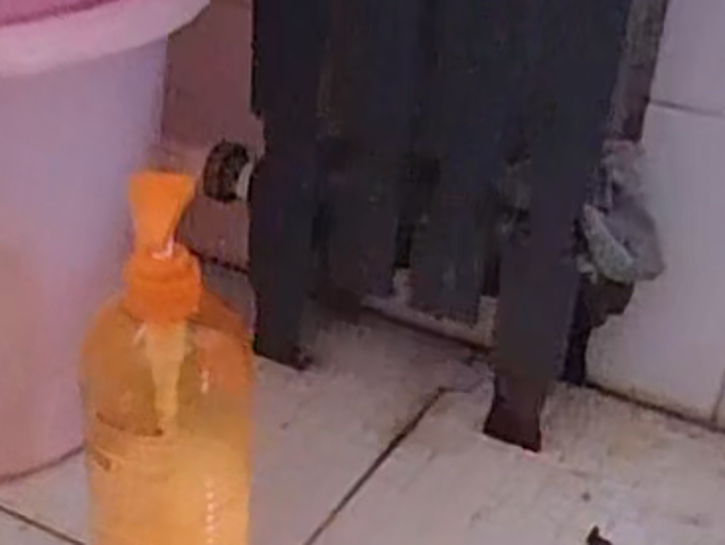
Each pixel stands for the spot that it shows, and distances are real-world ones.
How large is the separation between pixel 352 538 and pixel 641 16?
1.175ft

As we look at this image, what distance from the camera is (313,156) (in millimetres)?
810

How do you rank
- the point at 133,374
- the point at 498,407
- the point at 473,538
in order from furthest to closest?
the point at 498,407 → the point at 473,538 → the point at 133,374

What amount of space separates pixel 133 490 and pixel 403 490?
23.9cm

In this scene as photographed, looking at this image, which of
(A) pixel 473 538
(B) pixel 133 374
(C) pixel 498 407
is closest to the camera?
(B) pixel 133 374

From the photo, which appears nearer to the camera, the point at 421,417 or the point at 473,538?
the point at 473,538

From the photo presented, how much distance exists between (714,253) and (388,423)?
24.1cm

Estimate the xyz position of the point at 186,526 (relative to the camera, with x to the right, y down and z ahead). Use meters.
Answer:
(-0.085, 0.122, 0.570)

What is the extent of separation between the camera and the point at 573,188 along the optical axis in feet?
2.35

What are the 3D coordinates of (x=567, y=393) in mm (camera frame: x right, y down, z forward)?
(143, 85, 828)

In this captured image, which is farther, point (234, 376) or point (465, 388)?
point (465, 388)

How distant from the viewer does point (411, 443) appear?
79.0 centimetres

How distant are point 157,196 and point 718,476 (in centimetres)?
44.7

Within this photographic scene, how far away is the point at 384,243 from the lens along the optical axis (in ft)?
2.75

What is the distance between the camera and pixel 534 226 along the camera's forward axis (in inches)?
28.19

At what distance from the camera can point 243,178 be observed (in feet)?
2.85

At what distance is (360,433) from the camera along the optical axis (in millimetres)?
799

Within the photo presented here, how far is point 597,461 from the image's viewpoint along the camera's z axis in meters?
0.78

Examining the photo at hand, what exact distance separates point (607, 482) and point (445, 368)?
6.14 inches

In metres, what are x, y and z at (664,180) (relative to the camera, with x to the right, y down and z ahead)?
(0.184, -0.056, 0.729)

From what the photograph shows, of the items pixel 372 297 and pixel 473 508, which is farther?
pixel 372 297

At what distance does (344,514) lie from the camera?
726mm

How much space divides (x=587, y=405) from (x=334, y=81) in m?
0.28
